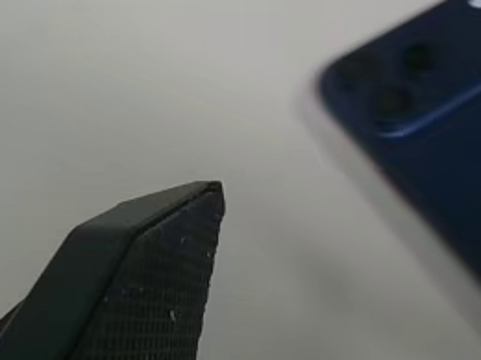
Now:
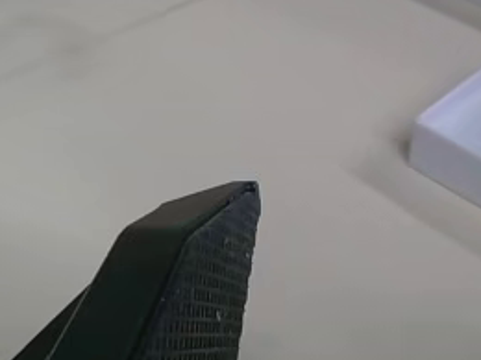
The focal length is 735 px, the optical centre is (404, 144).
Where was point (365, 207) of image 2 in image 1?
out of view
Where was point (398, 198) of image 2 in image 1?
out of view
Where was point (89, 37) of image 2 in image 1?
out of view
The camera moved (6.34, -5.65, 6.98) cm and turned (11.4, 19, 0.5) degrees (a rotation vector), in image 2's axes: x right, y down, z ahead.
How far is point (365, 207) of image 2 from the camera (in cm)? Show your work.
Same point in image 1: out of view, so can't triangulate
Estimated depth ≈ 24.7 cm
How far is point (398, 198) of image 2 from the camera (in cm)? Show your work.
Same point in image 1: out of view, so can't triangulate
Estimated depth ≈ 25.2 cm
